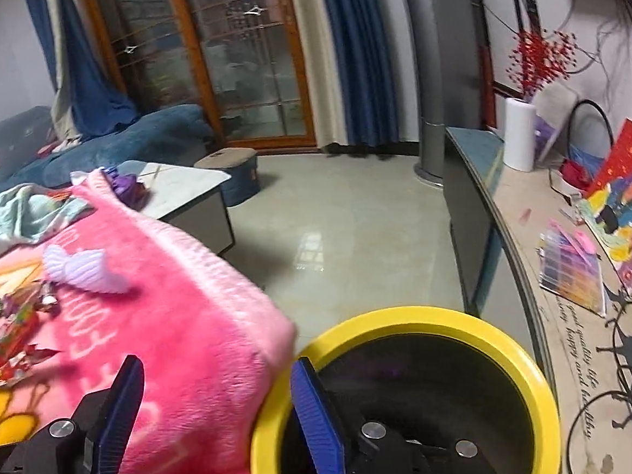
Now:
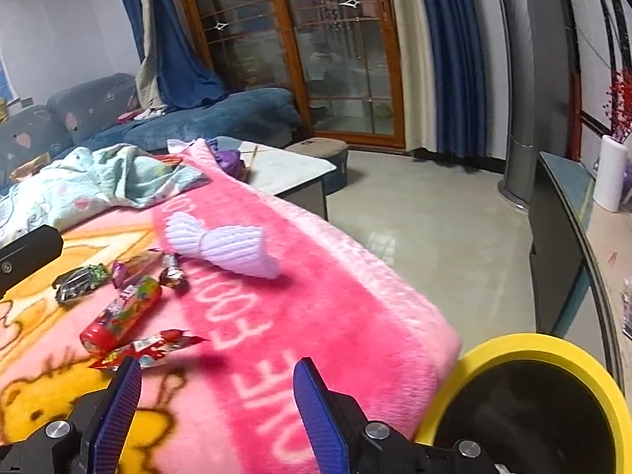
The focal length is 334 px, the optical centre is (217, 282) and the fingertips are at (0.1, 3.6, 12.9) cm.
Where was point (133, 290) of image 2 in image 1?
[13, 317]
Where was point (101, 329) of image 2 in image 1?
out of view
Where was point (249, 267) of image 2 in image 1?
[99, 285]
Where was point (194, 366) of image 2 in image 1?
[54, 374]
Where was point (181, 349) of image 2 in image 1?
[42, 362]
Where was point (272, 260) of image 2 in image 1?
[121, 276]
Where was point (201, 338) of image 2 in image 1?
[56, 351]
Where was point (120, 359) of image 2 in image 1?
[5, 375]
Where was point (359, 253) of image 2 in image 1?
[202, 257]
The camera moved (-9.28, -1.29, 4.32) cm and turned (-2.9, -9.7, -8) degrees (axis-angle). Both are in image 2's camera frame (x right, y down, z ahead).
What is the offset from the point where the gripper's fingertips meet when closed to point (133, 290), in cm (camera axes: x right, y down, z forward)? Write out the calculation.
Same point in image 1: (13, 317)
Lens distortion: too large to triangulate
Depth by eye ≈ 31.5 cm
Right of the camera ≈ -8.1 cm
Down from the camera ≈ 0.8 cm
From the fingertips = (right, down, depth) - fingertips = (-8.1, 0.8, 31.5) - (0.1, 3.6, 12.9) = (-8.2, -2.8, 18.6) cm
Between the fingers? no
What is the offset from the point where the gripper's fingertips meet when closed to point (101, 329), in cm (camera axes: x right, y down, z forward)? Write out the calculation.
Same point in image 1: out of view, so can't triangulate
Depth by eye ≈ 28.1 cm
Right of the camera ≈ -10.3 cm
Down from the camera ≈ 4.2 cm
From the fingertips = (right, down, depth) - fingertips = (-10.3, 4.2, 28.1) - (0.1, 3.6, 12.9) = (-10.4, 0.6, 15.2) cm
Between the fingers? no
